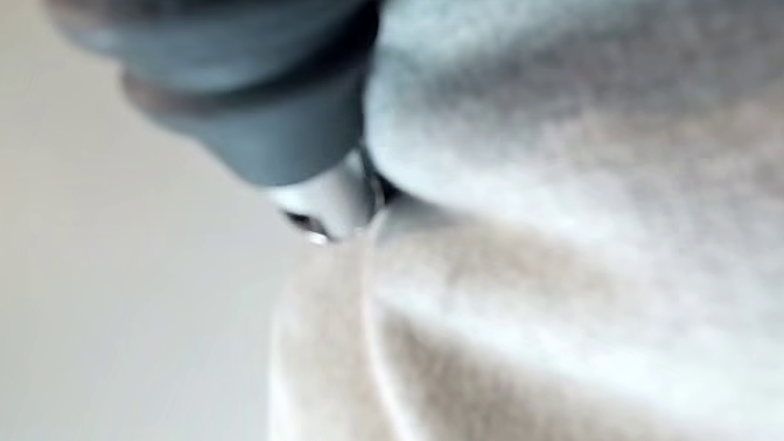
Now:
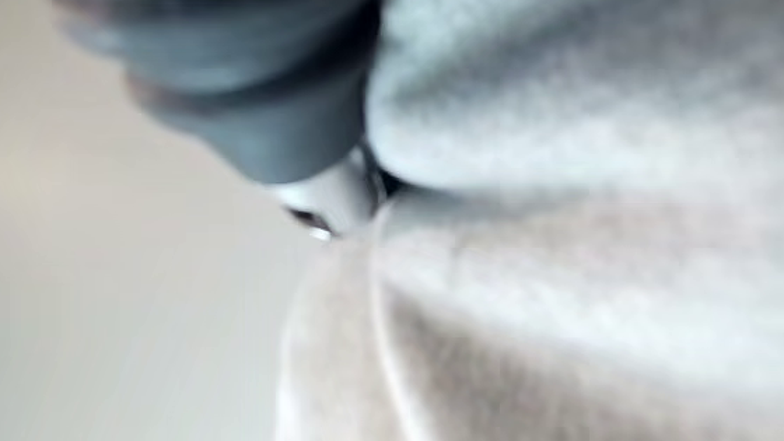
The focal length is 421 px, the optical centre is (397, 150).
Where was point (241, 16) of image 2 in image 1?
on the gripper
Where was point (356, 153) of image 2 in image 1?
moved
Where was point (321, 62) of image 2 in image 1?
on the gripper
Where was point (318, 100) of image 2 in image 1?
on the gripper
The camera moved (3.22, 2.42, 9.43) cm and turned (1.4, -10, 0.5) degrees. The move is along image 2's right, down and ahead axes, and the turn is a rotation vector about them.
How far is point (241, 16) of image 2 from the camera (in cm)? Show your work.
In image 1: it moves with the camera, so can't triangulate
Depth ≈ 5.7 cm
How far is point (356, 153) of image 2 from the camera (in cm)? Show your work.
In image 1: it moved, so can't triangulate
Depth ≈ 8.2 cm
